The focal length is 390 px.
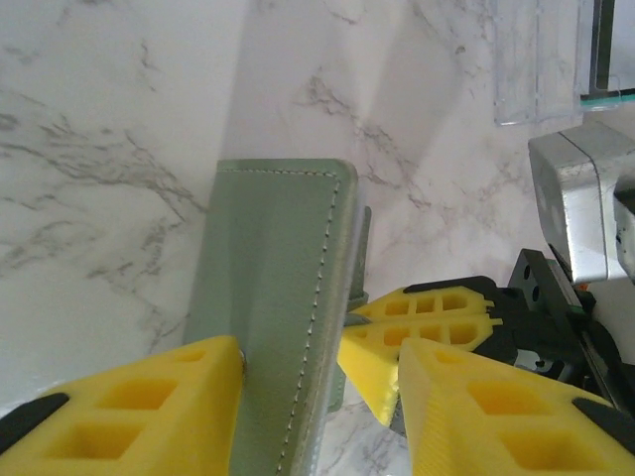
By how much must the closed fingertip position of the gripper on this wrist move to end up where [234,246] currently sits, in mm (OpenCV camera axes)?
(-26, -27, 24)

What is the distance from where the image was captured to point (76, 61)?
102 millimetres

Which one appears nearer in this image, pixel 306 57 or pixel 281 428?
pixel 281 428

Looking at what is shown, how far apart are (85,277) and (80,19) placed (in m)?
0.070

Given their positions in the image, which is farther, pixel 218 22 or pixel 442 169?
pixel 442 169

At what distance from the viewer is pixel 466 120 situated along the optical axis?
0.277m

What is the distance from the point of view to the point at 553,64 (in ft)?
1.364

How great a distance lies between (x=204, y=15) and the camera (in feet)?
0.414

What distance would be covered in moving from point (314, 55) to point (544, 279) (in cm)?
13.5

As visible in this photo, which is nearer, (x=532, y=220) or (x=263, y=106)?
(x=263, y=106)

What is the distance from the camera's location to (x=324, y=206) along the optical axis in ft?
0.312

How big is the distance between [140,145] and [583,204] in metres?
0.129

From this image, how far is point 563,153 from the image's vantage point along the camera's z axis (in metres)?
0.113

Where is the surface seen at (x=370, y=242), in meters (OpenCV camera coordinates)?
(0.029, 0.003, 0.208)

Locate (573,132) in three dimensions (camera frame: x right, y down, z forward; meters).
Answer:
(0.083, -0.034, 0.124)

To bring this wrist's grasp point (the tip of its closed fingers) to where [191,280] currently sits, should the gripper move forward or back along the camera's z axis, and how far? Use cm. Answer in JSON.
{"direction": "forward", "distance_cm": 3.9}

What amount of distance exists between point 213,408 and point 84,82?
0.091 m

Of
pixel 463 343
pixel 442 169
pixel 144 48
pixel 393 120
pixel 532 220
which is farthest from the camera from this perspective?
pixel 532 220

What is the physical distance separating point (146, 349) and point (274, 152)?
0.085 metres

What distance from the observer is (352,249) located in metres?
0.094

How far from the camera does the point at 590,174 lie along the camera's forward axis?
103 mm

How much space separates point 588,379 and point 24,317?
16.9 centimetres

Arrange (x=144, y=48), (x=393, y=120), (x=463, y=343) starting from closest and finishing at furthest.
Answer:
(x=144, y=48)
(x=463, y=343)
(x=393, y=120)

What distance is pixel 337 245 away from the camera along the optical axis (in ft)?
0.301

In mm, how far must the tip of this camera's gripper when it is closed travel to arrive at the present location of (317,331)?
8

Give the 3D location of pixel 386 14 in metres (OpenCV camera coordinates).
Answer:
(0.036, -0.113, 0.195)

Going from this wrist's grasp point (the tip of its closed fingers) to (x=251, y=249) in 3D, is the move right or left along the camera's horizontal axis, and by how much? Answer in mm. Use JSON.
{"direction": "left", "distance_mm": 20}
